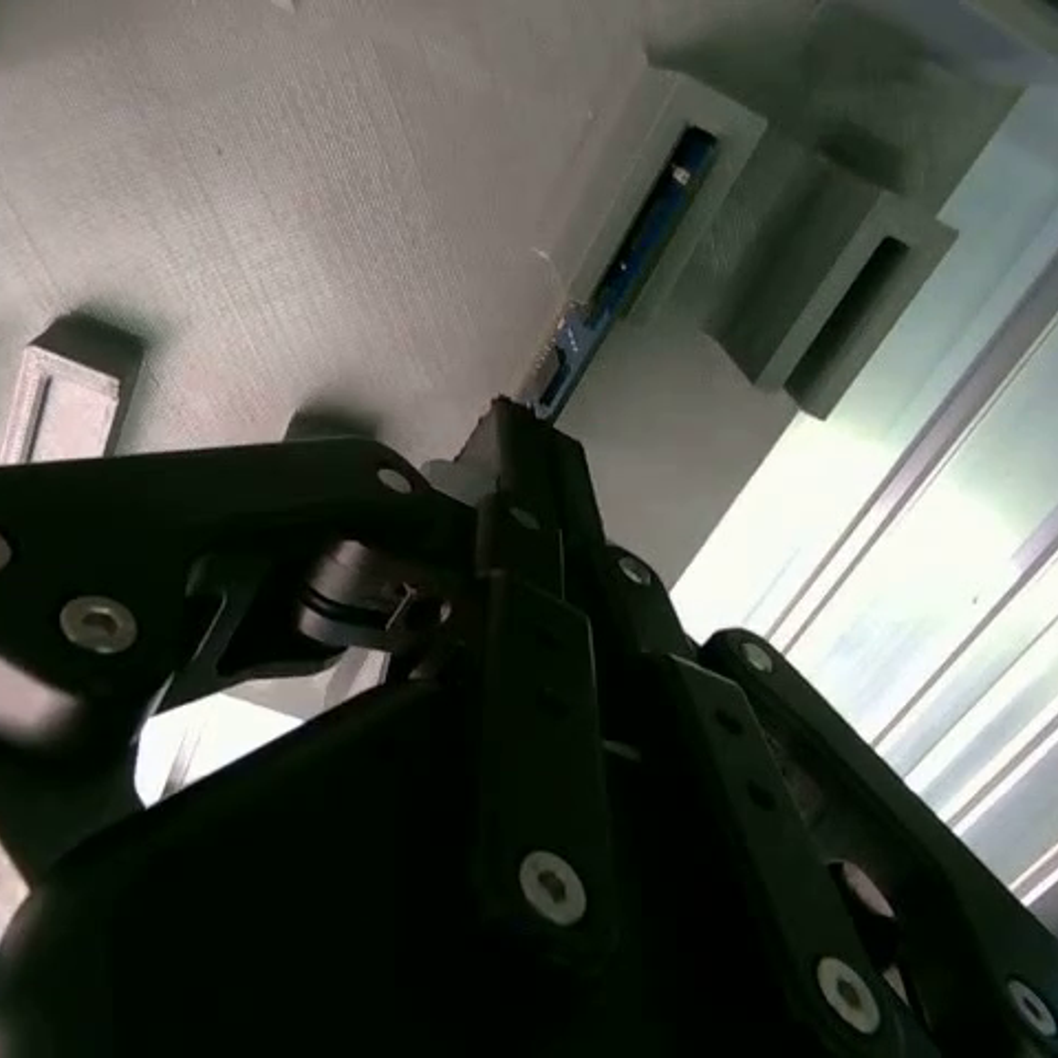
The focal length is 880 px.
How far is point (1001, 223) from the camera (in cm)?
15.9
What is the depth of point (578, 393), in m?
0.170
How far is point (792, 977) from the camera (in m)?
0.066
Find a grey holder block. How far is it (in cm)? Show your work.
Location: (80, 364)
Opposite edges: (16, 382), (125, 410)
Span in the image = sqrt((125 - 16)^2 + (410 - 382)^2) = 113 px
Real span ≈ 1.9 cm
Distance = focal length * real span / span in the image = 880 * 1.9 / 113 = 14.8 cm
